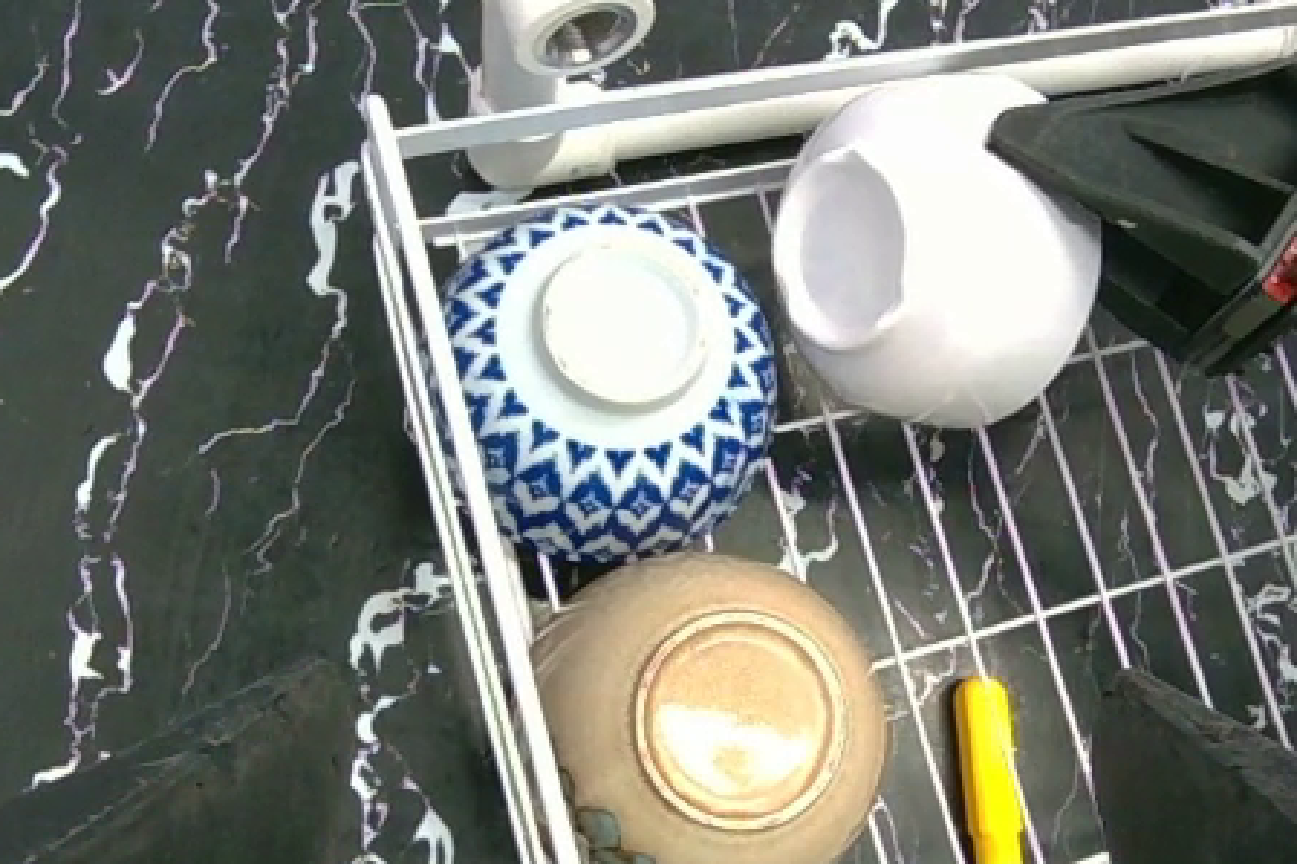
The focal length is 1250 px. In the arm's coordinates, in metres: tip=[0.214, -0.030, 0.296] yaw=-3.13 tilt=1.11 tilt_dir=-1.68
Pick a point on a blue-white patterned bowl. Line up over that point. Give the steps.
Blue-white patterned bowl: at (602, 313)
Going straight down, the gripper lands at: (549, 764)
Offset right in the picture ≈ 0.009 m
Offset up in the picture ≈ 0.124 m
Picture right, in the arm's axes = (cos(yaw), sin(yaw)) = (cos(-3.13), sin(-3.13)) = (-1.000, -0.012)
Picture up, in the arm's axes = (-sin(yaw), cos(yaw)) = (0.012, -1.000)
Move = offset right × picture right + offset up × picture up = 0.009 × (-1.000, -0.012) + 0.124 × (0.012, -1.000) = (-0.008, -0.124) m
Goal = tip + move = (0.214, -0.030) + (-0.008, -0.124) = (0.206, -0.154) m
Length of the move = √((-0.008)² + (-0.124)²) = 0.124 m
Lined up before the move (within 0.02 m)? 0.124 ≥ 0.02, so no
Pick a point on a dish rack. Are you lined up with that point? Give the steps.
Dish rack: at (1035, 547)
Going straight down, the gripper lands at: (549, 764)
Offset right in the picture ≈ 0.191 m
Offset up in the picture ≈ 0.089 m
Picture right, in the arm's axes = (cos(yaw), sin(yaw)) = (cos(-3.13), sin(-3.13)) = (-1.000, -0.012)
Picture up, in the arm's axes = (-sin(yaw), cos(yaw)) = (0.012, -1.000)
Move = offset right × picture right + offset up × picture up = 0.191 × (-1.000, -0.012) + 0.089 × (0.012, -1.000) = (-0.190, -0.091) m
Goal = tip + move = (0.214, -0.030) + (-0.190, -0.091) = (0.024, -0.121) m
Length of the move = √((-0.190)² + (-0.091)²) = 0.211 m
Lined up (within 0.02 m)? 0.211 ≥ 0.02, so no
